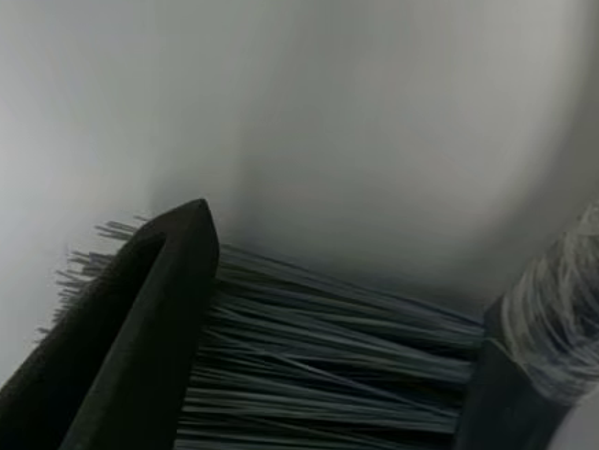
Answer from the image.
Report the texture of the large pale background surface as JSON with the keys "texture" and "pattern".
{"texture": "smooth", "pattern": "plain"}

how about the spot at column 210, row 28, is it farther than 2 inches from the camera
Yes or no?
Yes.

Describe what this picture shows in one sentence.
A dark gripper finger reaches over the stiff, dark bristles of a brush whose end is wrapped in a clear or whitish material, against a plain pale grey surface.

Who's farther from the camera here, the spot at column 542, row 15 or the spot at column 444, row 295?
spot at column 444, row 295

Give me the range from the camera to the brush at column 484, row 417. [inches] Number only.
4.4

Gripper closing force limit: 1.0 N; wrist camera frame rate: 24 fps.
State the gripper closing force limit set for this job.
1.0 N

